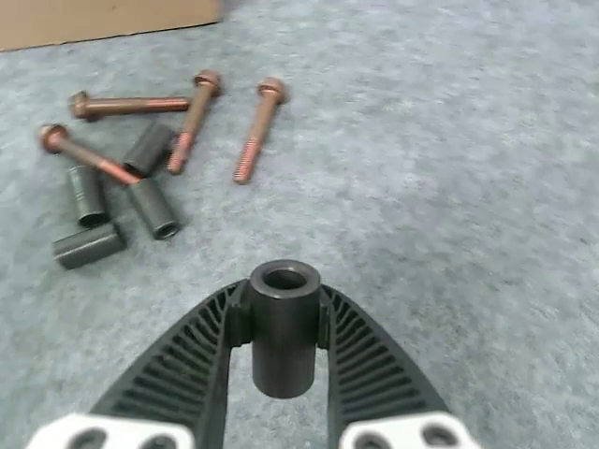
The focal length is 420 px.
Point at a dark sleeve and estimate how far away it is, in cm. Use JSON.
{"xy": [283, 327], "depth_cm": 12.0}
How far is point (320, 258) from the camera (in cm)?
24.8
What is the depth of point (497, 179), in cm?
26.8
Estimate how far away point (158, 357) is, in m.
0.09
